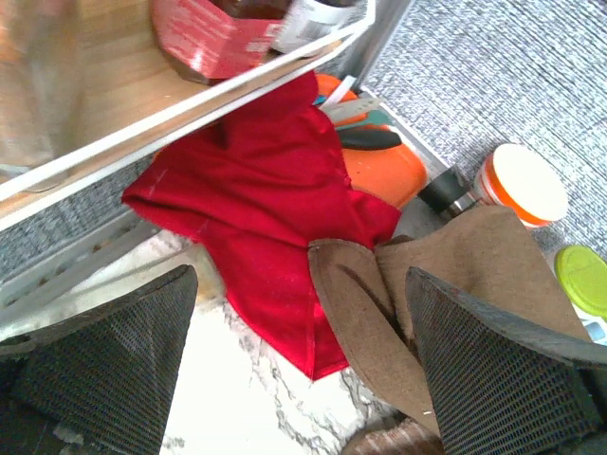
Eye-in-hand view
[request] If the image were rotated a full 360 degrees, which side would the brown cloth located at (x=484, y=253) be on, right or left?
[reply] right
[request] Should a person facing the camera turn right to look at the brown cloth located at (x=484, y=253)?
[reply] no
